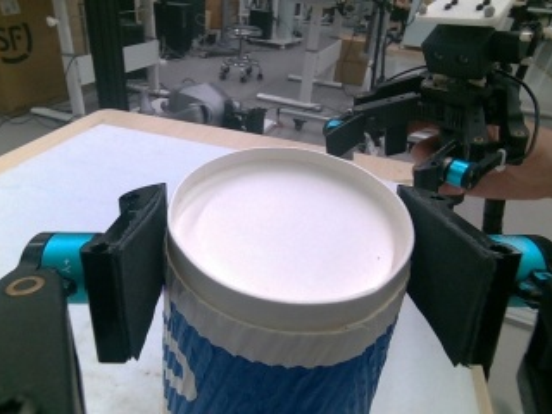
<question>Any idea how far the cup at (287, 285) is from the point at (125, 85)? Reply in plain English.</question>
<answer>Roughly 56.8 in in a straight line.</answer>
<question>Camera-to-cup at (287, 285) range? Reply in plain English.</question>
<answer>The cup at (287, 285) sits about 2.9 in away.</answer>
<question>From the camera, how far is the point at (304, 257)? Reply in plain English.</question>
<answer>I'd say 3.2 in.</answer>
<question>Depth estimate for the point at (154, 364), please. Reply in plain English.</question>
<answer>Around 9.6 in.</answer>
<question>How far does the camera sit from the point at (119, 133)? Reply in plain English.</question>
<answer>It's 21.6 in away.</answer>
<question>For this image, determine the depth of the point at (50, 250). Reply in plain English.</question>
<answer>I'd estimate 3.1 in.</answer>
